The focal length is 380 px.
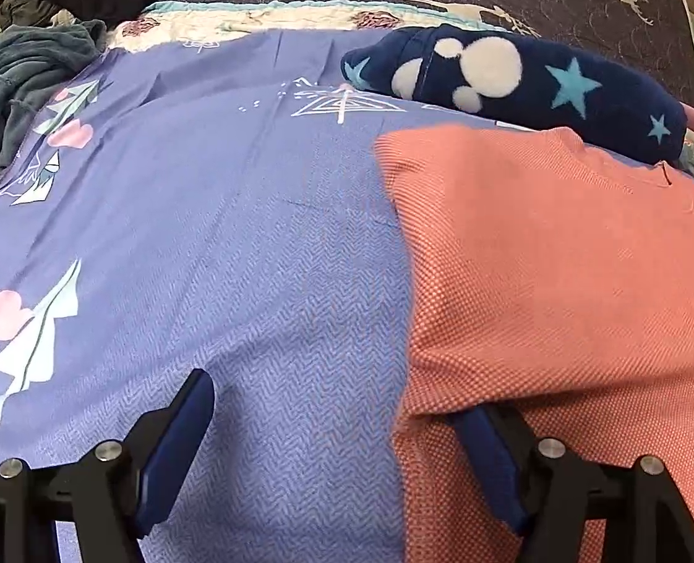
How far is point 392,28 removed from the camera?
0.56 m

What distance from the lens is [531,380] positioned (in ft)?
0.33

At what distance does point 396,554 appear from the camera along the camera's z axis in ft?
0.28

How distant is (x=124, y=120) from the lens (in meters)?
0.40

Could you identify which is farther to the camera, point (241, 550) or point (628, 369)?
point (628, 369)

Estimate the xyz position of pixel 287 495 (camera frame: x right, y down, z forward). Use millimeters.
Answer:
(-17, 63, 98)

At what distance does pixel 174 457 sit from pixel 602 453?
0.422 feet

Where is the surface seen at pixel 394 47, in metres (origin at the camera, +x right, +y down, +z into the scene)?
(0.051, -0.238, 0.334)

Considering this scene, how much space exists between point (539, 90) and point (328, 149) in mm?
221

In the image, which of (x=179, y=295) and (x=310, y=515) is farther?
(x=179, y=295)

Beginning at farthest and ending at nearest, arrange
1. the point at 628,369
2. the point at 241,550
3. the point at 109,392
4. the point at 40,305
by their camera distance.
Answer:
the point at 40,305 → the point at 109,392 → the point at 628,369 → the point at 241,550

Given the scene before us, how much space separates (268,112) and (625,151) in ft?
1.07

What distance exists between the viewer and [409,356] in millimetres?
115

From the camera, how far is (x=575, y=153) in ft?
0.71

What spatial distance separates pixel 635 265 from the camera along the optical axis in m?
0.15

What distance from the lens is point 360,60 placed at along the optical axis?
1.145ft

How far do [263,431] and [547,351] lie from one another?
9.6 cm

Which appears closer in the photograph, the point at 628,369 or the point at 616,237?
the point at 628,369

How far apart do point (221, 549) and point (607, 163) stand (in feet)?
1.00

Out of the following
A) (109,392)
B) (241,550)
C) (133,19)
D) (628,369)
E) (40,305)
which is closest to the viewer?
(241,550)

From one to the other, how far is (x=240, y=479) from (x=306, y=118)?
239mm

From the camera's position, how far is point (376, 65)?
341mm

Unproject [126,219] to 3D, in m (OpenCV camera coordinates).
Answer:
(-0.176, -0.050, 0.265)
